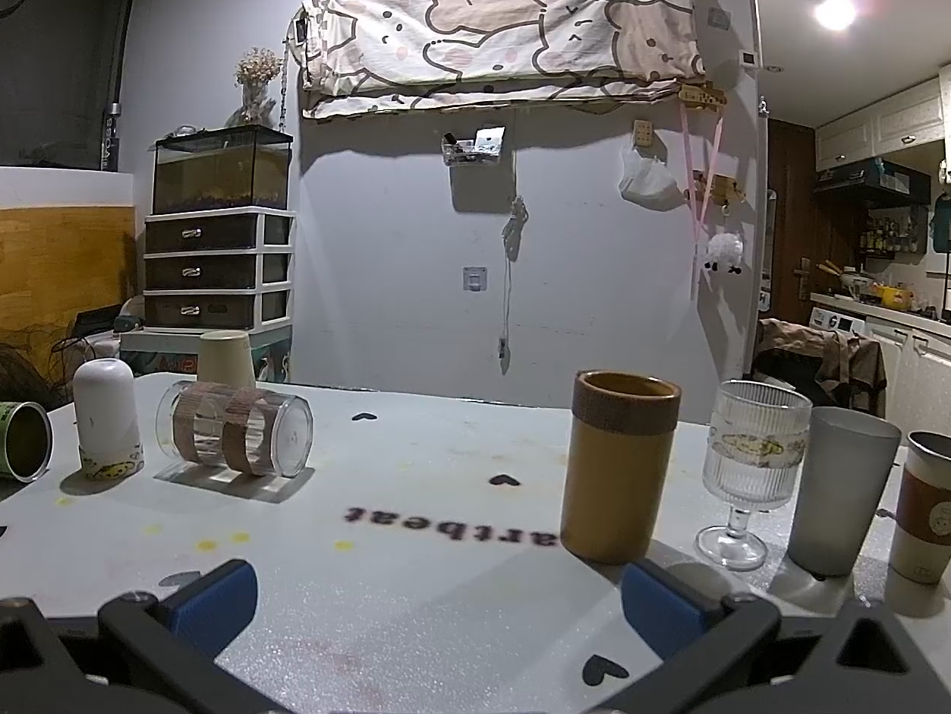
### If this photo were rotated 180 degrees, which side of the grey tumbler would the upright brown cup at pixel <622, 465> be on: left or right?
right

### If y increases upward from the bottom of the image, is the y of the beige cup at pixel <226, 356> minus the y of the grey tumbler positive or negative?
positive

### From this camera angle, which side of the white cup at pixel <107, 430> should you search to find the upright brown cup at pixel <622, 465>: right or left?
right

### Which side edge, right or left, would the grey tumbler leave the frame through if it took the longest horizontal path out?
left

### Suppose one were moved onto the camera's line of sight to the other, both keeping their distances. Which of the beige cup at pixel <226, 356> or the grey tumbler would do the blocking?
the grey tumbler

